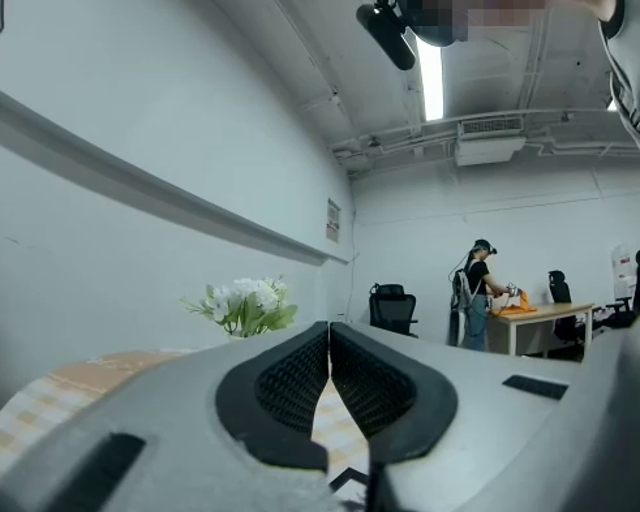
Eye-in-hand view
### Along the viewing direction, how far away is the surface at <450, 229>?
Around 8.1 feet.

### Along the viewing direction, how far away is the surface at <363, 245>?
Around 10.0 feet.

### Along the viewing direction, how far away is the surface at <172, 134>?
Around 2.7 feet.

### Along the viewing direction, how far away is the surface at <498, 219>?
Around 7.0 feet.

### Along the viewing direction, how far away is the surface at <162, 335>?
Around 3.1 feet.

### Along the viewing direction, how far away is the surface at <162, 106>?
Around 2.3 feet.

